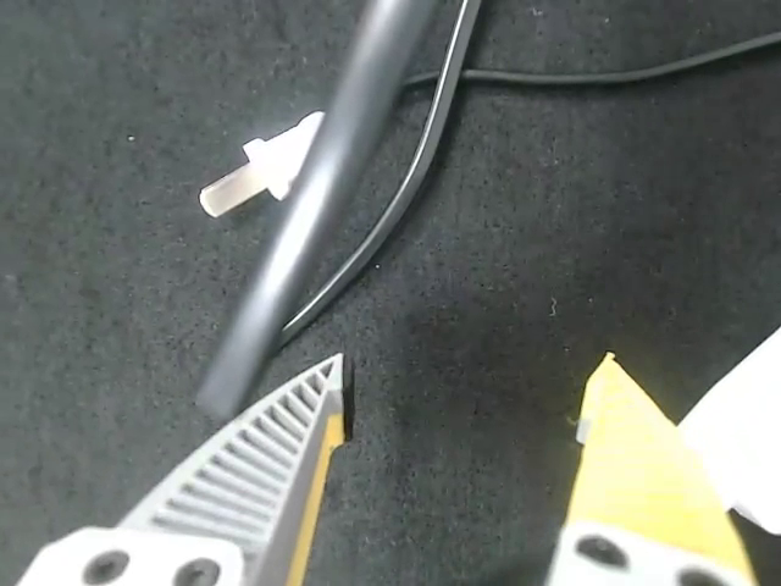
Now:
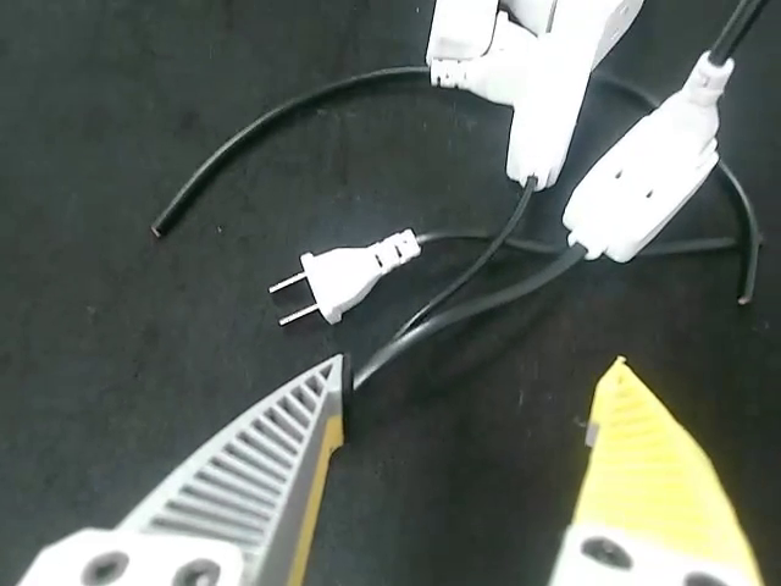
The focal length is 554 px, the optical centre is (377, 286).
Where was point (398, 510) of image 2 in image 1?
[418, 454]
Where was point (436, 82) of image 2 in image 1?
out of view
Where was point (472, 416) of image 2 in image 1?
[493, 338]
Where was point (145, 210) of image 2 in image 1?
[31, 130]
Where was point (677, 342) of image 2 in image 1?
[756, 202]
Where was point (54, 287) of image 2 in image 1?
out of view
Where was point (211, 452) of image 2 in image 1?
on the gripper
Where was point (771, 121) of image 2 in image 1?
out of view
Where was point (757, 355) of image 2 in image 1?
out of view
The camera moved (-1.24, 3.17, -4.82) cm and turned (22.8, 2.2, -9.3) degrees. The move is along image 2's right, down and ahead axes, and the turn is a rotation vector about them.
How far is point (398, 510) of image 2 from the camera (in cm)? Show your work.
In image 1: (418, 454)
Lens distortion: small
Without the rotation = (418, 454) rotated by (-22.8, -2.2, 9.3) degrees = (348, 748)
Parallax in y = 748 - 510 = 238 px
Pixels from centre = 748 - 286 = 462 px
Depth = (focal length * move down - pixels from centre * move ahead) / parallax = (554 * 3.17 - 462 * (-4.82)) / 238 = (1756.18 - (-2226.84)) / 238 = 3983.02 / 238 = 16.7 cm
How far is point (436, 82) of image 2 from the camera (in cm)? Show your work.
In image 1: out of view, so can't triangulate
Depth ~ 22.1 cm
